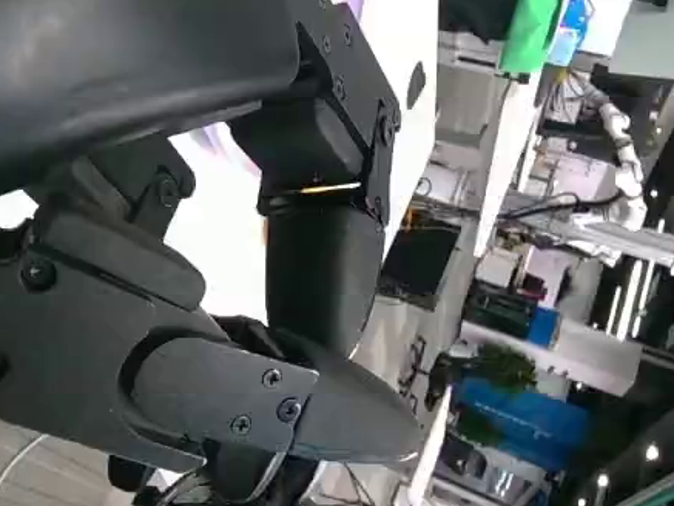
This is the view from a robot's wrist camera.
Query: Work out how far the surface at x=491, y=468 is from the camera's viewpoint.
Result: about 5.20 meters
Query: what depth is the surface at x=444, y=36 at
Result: about 1.05 meters
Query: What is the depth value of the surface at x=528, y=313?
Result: about 5.27 meters
